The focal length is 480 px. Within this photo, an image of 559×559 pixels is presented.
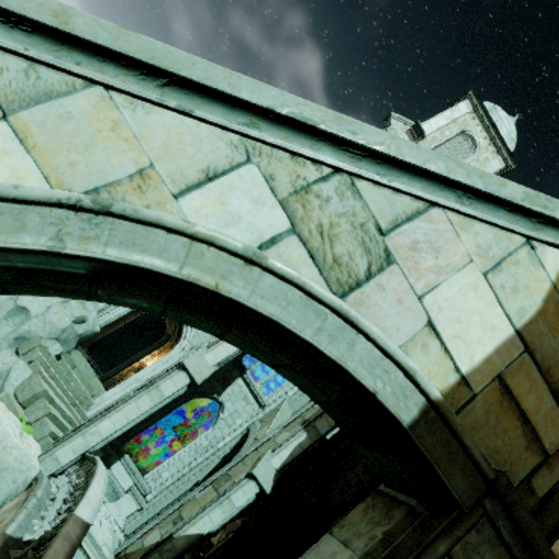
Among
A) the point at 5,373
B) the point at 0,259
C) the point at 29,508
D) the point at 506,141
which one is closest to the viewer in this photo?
the point at 0,259

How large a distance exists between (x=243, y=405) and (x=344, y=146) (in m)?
20.3

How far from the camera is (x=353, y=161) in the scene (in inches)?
122

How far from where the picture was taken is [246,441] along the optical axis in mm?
19914

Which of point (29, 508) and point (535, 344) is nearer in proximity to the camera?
point (535, 344)

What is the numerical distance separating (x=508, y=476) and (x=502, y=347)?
825 millimetres

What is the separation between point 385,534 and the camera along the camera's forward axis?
2917 millimetres

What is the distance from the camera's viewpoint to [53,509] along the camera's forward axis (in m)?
9.74

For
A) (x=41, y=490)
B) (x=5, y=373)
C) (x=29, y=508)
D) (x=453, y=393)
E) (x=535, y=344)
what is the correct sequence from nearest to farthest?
(x=453, y=393)
(x=535, y=344)
(x=29, y=508)
(x=41, y=490)
(x=5, y=373)

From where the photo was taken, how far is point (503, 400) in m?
3.16

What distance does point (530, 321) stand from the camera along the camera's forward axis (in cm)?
334

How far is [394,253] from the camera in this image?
122 inches

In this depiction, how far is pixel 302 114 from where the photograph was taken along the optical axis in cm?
294

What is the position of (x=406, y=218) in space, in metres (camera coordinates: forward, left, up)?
(3.17, -0.84, 0.40)

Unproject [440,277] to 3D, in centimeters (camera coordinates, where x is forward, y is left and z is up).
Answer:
(317, -107, 1)

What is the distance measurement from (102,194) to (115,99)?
554mm

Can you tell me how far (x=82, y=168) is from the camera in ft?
8.56

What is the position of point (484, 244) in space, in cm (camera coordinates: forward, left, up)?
(333, -143, 24)

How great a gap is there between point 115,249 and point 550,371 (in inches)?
117

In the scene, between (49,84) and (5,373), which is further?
(5,373)

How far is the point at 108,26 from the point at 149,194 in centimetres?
91

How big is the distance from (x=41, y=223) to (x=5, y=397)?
1606 centimetres
